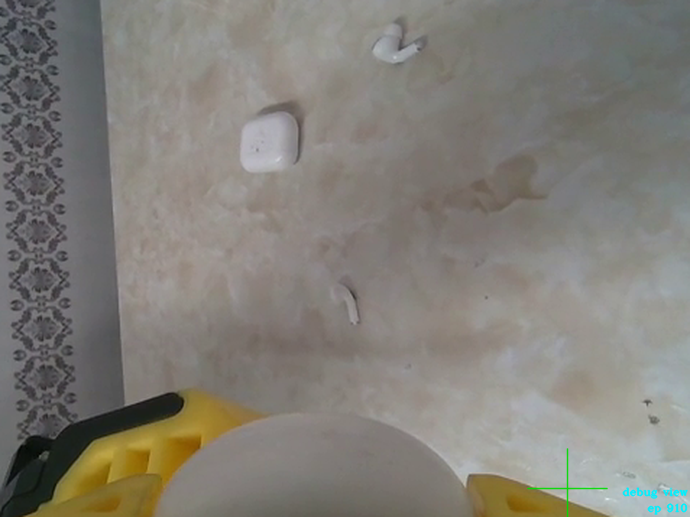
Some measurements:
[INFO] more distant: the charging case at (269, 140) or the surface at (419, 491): The charging case at (269, 140).
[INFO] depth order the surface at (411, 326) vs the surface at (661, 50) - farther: The surface at (411, 326).
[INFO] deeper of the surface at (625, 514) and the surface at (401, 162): The surface at (401, 162).
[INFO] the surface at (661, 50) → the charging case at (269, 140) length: 26.2 cm.
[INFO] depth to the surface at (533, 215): 31.0 cm.
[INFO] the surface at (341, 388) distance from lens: 40.9 cm.
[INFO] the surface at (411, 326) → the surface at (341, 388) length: 8.1 cm.
